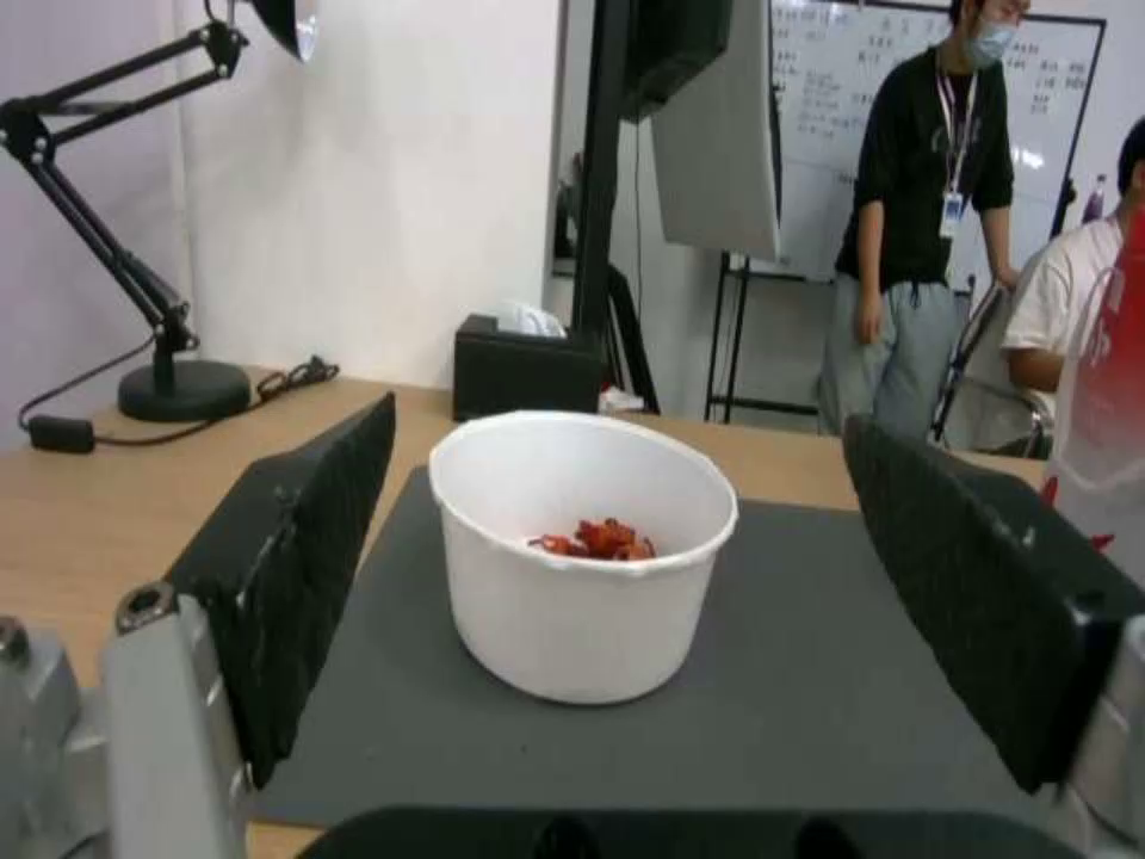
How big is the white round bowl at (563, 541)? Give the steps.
Real size: about 22.0 cm
Opposite edges: (510, 684), (609, 419)
Size in the image = sqrt((609 - 510)^2 + (684 - 419)^2) = 283 px
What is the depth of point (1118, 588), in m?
0.074
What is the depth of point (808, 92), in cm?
265.0
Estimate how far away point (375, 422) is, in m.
0.119
